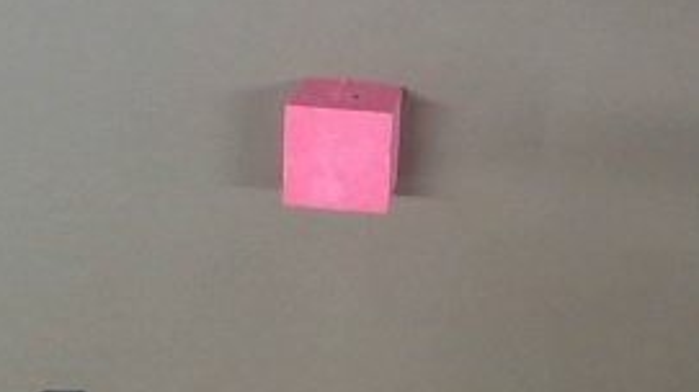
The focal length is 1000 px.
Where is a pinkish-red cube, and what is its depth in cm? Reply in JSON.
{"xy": [341, 158], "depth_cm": 55.6}
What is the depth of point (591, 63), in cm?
59.9
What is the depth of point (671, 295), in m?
0.63
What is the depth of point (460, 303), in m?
0.64
